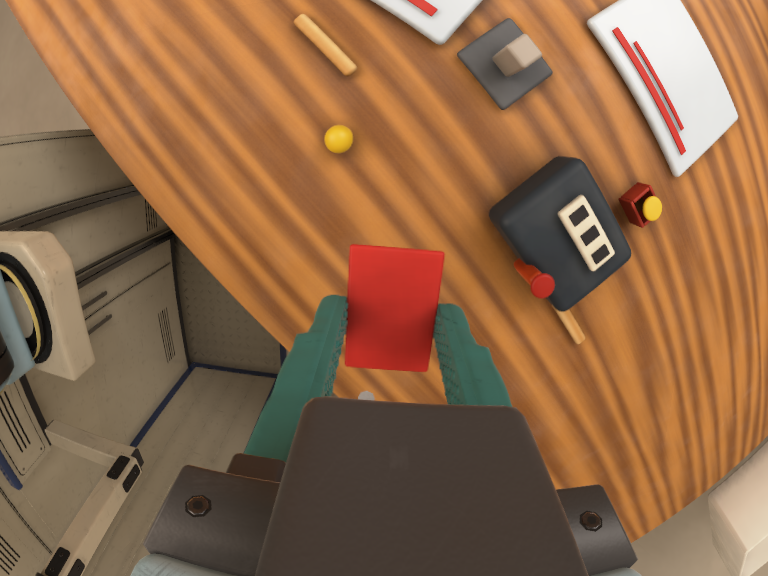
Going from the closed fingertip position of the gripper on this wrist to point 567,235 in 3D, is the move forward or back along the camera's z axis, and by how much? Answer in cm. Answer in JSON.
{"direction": "forward", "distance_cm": 13.7}

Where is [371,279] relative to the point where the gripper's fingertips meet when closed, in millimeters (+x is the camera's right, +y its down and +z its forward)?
(-9, -16, -9)

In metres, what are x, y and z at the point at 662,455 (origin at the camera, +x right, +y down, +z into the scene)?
(0.495, 0.298, 0.493)

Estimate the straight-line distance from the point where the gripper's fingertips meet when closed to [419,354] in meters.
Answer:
0.023

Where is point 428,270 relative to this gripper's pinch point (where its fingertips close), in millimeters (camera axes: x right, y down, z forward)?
(15, -20, -11)

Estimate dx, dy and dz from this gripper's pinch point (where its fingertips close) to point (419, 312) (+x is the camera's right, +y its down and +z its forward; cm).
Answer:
(1.2, -0.2, -0.4)

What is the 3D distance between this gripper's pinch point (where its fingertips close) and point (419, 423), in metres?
0.123

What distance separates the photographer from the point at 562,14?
275 mm

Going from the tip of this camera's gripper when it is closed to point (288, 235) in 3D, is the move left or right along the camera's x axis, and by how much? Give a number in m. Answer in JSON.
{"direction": "left", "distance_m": 0.099}

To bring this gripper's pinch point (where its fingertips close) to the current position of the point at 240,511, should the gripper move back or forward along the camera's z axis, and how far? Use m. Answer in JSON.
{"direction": "back", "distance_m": 0.118}

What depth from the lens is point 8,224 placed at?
1.180ft

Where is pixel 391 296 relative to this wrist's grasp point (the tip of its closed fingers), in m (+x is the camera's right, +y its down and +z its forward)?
(0.000, -0.009, -0.006)

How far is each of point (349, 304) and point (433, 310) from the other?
0.121ft

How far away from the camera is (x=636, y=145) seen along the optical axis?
32.1 cm

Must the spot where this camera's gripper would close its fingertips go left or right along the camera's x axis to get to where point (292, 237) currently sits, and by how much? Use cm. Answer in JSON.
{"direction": "left", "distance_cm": 9.5}

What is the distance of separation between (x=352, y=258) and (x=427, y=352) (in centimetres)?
5.6

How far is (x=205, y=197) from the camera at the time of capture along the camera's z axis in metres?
0.351

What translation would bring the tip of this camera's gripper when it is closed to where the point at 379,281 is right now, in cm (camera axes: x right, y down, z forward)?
(-0.5, -1.5, -0.9)

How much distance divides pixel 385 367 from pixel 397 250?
0.057 metres

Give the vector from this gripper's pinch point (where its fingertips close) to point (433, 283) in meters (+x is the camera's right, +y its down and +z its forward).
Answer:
(0.018, -0.015, -0.009)
